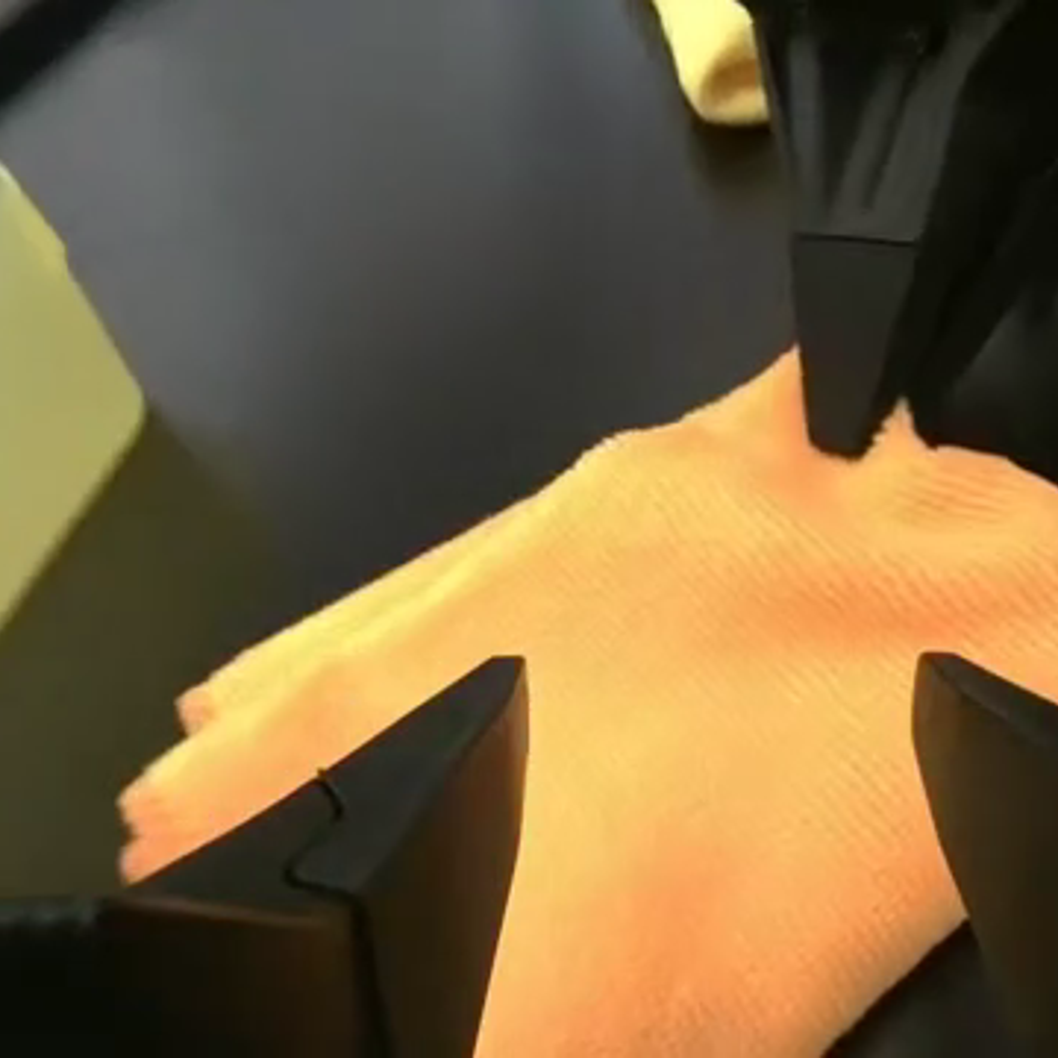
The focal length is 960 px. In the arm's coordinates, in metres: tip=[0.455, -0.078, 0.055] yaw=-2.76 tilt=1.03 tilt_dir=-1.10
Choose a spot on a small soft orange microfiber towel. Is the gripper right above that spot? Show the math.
Small soft orange microfiber towel: pixel (727, 577)
Going straight down, the gripper lands at: (747, 820)
Offset right in the picture ≈ 0.000 m
Offset up in the picture ≈ 0.037 m
Picture right, in the arm's axes = (cos(yaw), sin(yaw)) = (cos(-2.76), sin(-2.76)) = (-0.928, -0.372)
Picture up, in the arm's axes = (-sin(yaw), cos(yaw)) = (0.372, -0.928)
Move = offset right * picture right + offset up * picture up = 0.000 * (-0.928, -0.372) + 0.037 * (0.372, -0.928) = (0.014, -0.034) m
Goal = tip + move = (0.455, -0.078) + (0.014, -0.034) = (0.469, -0.112) m
Length of the move = sqrt(0.014^2 + (-0.034)^2) = 0.037 m
Lined up (within 0.02 m)? 0.037 >= 0.02, so no
